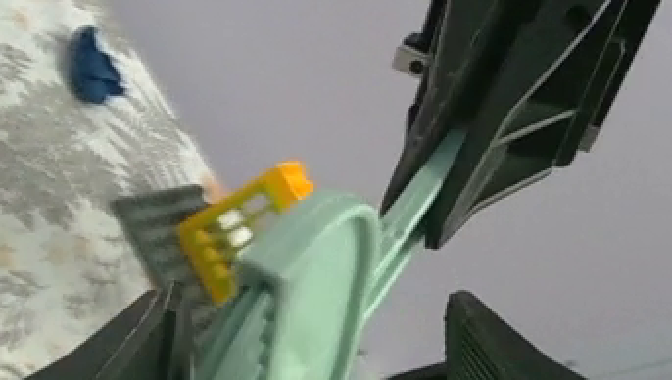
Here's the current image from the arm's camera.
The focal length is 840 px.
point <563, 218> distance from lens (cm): 80.0
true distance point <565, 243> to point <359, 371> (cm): 23.5
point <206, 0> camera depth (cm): 79.3
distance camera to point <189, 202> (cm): 65.5
